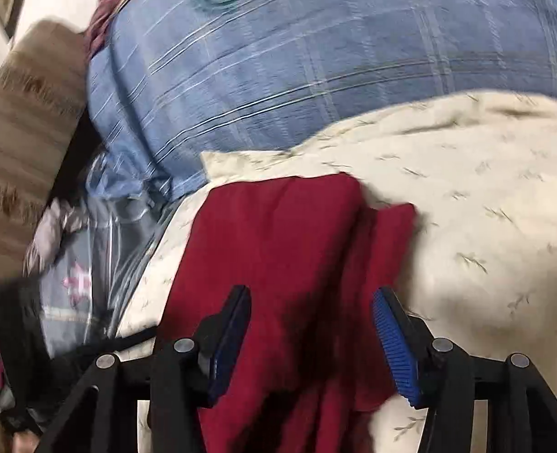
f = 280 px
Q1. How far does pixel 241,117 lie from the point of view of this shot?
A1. I'd say 42.4 centimeters.

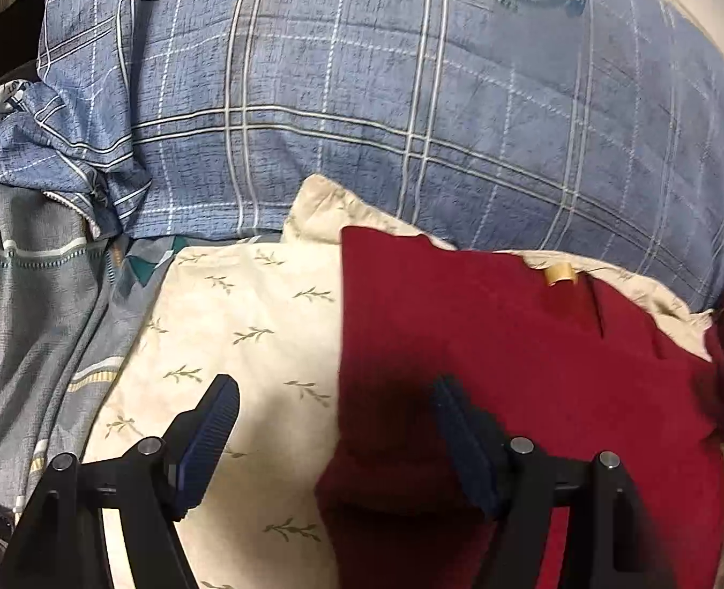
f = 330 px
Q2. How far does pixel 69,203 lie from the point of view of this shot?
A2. I'd say 18.3 centimeters.

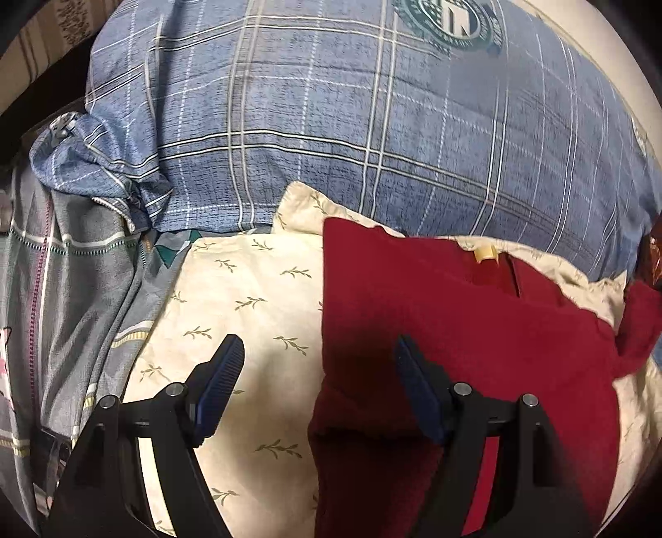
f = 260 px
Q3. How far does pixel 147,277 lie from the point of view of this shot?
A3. I'd say 20.4 centimeters.

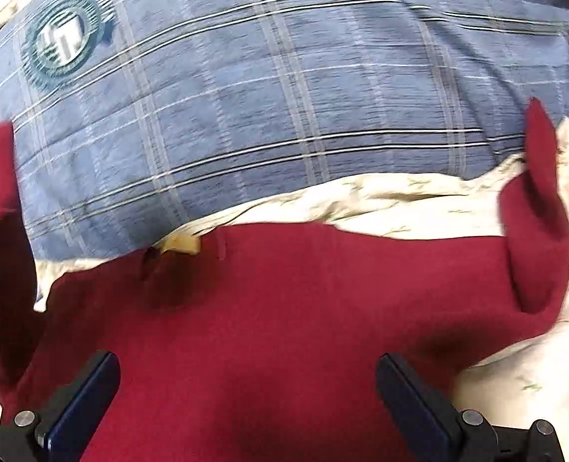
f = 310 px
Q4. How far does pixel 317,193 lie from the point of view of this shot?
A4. I'd say 28.5 centimeters.

